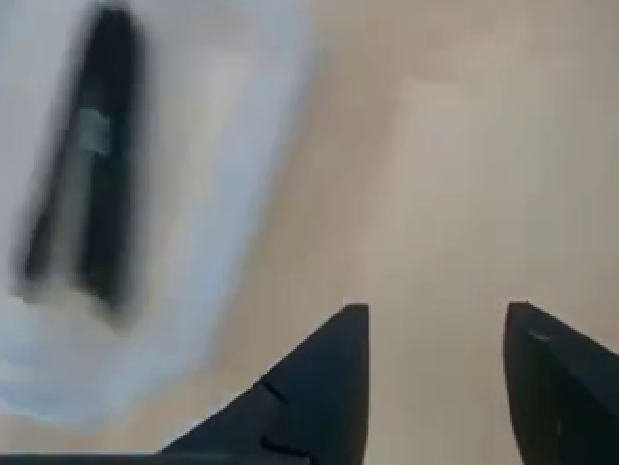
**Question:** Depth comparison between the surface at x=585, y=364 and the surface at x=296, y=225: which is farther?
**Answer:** surface at x=296, y=225

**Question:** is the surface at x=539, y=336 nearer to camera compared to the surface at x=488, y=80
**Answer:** yes

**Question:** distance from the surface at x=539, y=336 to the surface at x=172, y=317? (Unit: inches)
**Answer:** 8.6

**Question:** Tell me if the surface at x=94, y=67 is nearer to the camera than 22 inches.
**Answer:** yes

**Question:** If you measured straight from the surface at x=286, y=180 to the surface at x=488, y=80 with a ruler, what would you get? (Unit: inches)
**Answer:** 4.1

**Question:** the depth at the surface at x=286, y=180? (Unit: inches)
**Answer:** 11.3

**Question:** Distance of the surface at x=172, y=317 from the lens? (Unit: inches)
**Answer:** 11.3

